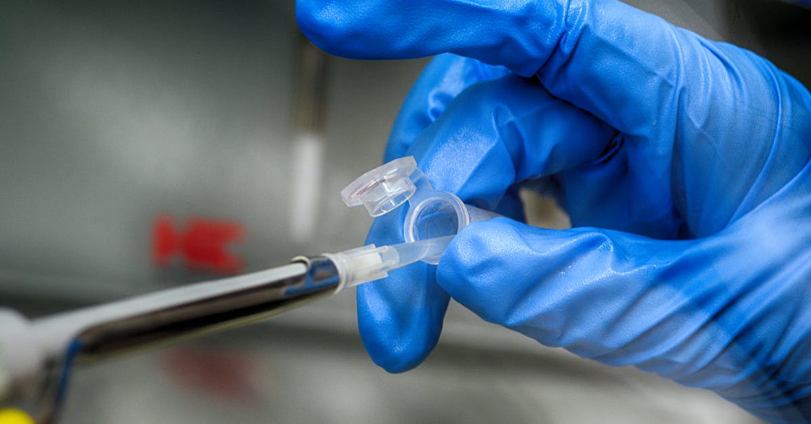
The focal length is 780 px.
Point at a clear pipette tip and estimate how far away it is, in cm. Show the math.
Position in the image: (382, 258)
Endpoints: (338, 270), (451, 239)
Apparent size = √((451 - 338)² + (270 - 239)²) = 117 px
Physical size ≈ 2.2 cm
Depth = focal length × physical size / apparent size = 780 × 2.2 / 117 = 14.7 cm
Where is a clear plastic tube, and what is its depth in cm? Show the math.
Position in the image: (420, 203)
Endpoints: (357, 178), (495, 216)
Apparent size = √((495 - 357)² + (216 - 178)²) = 143 px
Physical size ≈ 2.8 cm
Depth = focal length × physical size / apparent size = 780 × 2.8 / 143 = 15.3 cm
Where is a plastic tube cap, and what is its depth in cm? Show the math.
Position in the image: (382, 186)
Endpoints: (346, 204), (416, 169)
Apparent size = √((416 - 346)² + (204 - 169)²) = 78 px
Physical size ≈ 1.5 cm
Depth = focal length × physical size / apparent size = 780 × 1.5 / 78 = 15.0 cm
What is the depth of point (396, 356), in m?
0.162
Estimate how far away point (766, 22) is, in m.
0.158
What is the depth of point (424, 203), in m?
0.152
